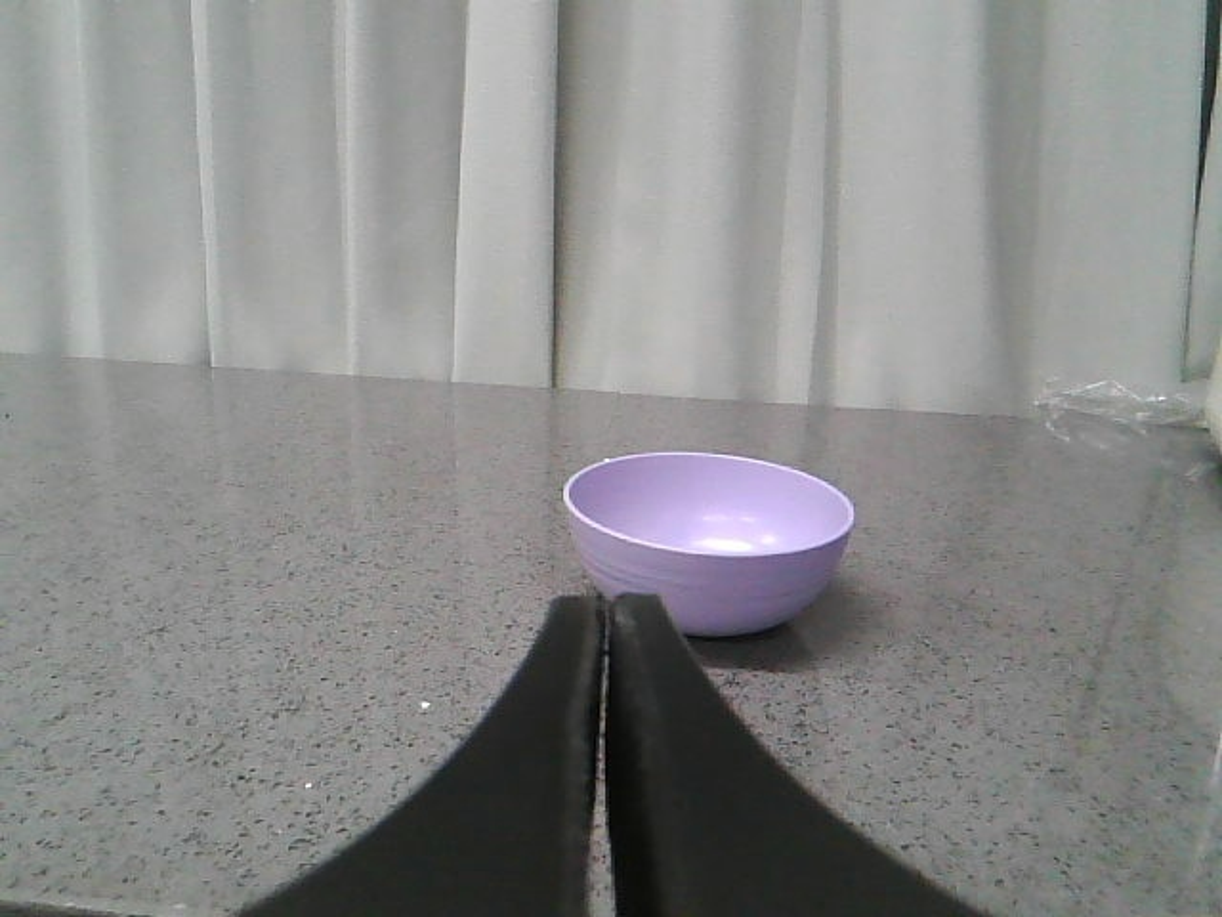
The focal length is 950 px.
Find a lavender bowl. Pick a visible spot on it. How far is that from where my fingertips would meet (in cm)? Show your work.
Where the fingertips would meet: pixel (611, 667), depth ≈ 12.0 cm
Lavender bowl: pixel (732, 535), depth ≈ 48.9 cm
Forward = object depth - fingertip depth = 48.9 - 12.0 = 36.9 cm
Right of the fingertips ≈ 6.2 cm
Down from the fingertips ≈ 2.5 cm
Straight-line distance = sqrt(forward^2 + right^2 + down^2) = sqrt(36.9^2 + 6.2^2 + 2.5^2) = 37.5 cm
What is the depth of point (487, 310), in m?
0.861
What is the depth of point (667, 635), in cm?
10.5
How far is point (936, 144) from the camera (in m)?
0.801
